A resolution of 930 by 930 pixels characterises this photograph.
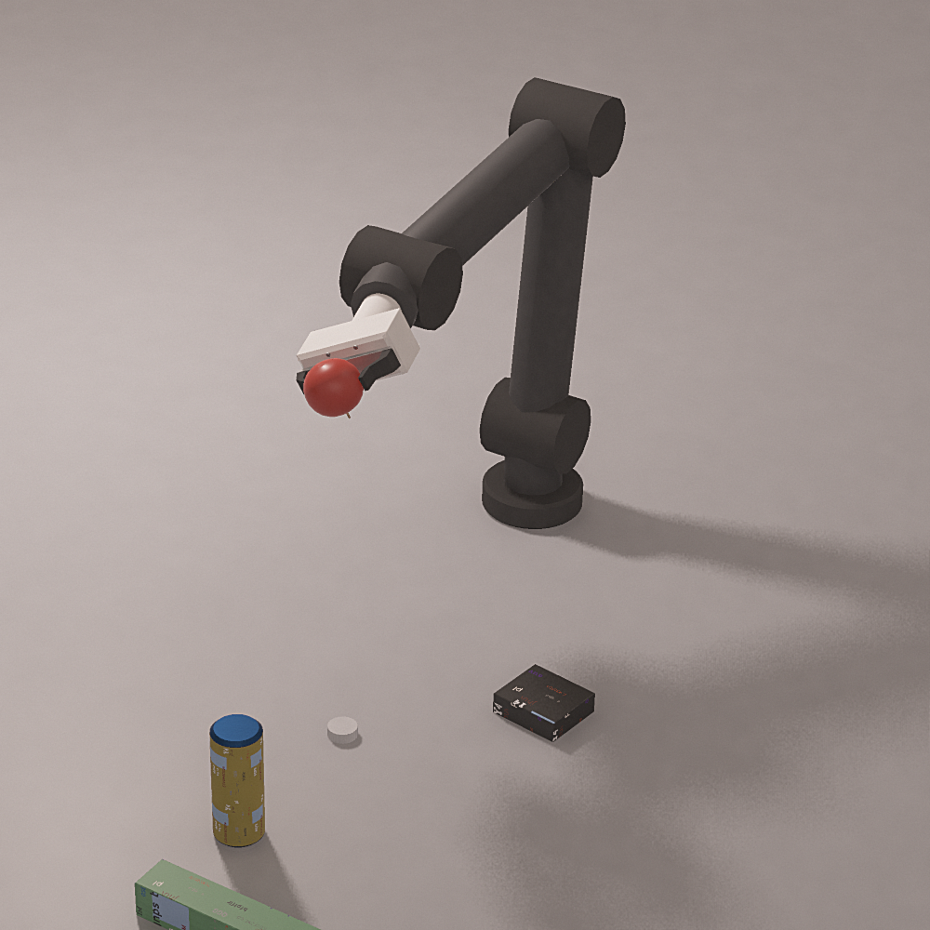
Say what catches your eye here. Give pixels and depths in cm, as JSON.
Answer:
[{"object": "box", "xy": [543, 702], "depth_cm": 275.0}, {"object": "cap", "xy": [342, 730], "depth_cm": 272.2}]

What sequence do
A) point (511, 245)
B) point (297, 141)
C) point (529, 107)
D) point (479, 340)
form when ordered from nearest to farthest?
point (529, 107), point (479, 340), point (511, 245), point (297, 141)

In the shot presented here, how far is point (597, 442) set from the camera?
3284mm

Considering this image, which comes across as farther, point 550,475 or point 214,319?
point 214,319

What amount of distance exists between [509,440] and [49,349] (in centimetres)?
74.9

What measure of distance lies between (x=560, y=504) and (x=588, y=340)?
48.8cm

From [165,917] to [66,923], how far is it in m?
0.098

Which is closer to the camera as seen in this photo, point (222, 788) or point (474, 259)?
point (222, 788)

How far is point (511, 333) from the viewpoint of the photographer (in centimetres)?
353.5

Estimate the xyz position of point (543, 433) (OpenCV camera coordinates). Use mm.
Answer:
(94, -37, 3035)

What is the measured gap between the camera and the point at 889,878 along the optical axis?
2553mm

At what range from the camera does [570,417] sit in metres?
3.048

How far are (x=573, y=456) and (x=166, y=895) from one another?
2.882ft

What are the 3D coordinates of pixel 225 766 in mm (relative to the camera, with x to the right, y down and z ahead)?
(-237, 298, 2514)

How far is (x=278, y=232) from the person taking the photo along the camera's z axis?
3794 mm

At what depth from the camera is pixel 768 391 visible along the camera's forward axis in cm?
340.9

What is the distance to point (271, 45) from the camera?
14.547 feet

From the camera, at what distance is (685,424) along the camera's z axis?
10.920 feet
